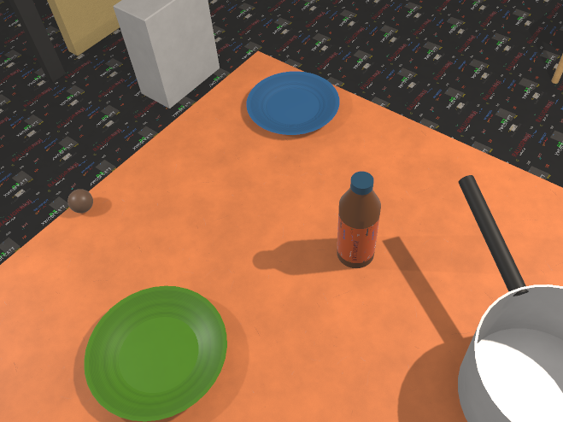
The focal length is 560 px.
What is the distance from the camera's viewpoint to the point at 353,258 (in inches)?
32.85

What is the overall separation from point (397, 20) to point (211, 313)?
220.8cm

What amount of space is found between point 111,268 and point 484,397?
1.854 feet

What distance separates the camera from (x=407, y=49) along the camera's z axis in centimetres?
251.1

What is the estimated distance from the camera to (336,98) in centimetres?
106.5

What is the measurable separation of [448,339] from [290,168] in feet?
1.28

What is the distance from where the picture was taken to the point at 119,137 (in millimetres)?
2266

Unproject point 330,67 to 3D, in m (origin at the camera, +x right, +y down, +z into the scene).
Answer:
(0.213, -0.626, 2.460)

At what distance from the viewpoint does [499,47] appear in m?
2.48

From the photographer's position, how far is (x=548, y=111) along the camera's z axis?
2.23m

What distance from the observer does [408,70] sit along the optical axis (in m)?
2.42

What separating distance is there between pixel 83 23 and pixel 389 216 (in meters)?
2.12

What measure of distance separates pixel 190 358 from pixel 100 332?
0.13m

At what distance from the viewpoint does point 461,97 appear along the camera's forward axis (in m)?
2.30

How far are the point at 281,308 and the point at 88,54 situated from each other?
2175mm

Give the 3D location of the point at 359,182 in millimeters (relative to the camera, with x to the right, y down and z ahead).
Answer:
(101, -37, 732)

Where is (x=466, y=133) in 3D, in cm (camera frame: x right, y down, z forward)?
(71.7, -30.0, 218.0)

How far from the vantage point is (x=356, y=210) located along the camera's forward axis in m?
0.75
